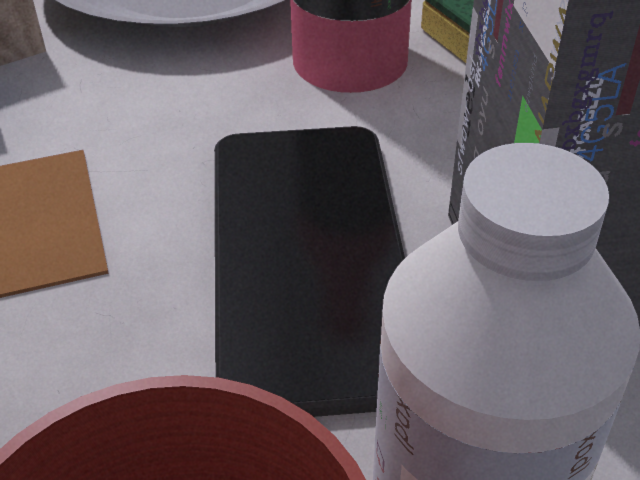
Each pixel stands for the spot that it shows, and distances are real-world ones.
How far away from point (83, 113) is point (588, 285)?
0.30 meters

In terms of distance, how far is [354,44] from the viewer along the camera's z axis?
422 mm

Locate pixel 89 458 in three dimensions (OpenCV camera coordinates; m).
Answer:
(-0.052, 0.050, 0.202)

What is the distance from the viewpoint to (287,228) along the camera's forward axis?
0.36 m

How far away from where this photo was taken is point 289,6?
503 mm

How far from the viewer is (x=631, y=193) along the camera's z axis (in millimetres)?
280

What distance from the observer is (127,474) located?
21.3 cm

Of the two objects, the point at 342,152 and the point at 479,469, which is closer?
the point at 479,469

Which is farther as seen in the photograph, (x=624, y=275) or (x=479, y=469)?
(x=624, y=275)

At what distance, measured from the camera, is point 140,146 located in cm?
41.2

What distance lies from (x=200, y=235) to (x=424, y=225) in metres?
0.09

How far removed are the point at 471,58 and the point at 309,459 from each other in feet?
0.57

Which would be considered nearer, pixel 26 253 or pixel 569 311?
pixel 569 311

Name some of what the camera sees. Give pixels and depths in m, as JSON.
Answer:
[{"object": "bottle", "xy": [506, 331], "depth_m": 0.190}]

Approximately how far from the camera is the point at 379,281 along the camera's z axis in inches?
13.29

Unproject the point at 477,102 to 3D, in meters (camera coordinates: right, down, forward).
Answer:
(0.056, -0.049, 0.315)

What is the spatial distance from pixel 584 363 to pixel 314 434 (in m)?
0.06

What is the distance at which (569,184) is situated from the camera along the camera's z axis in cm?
18.7
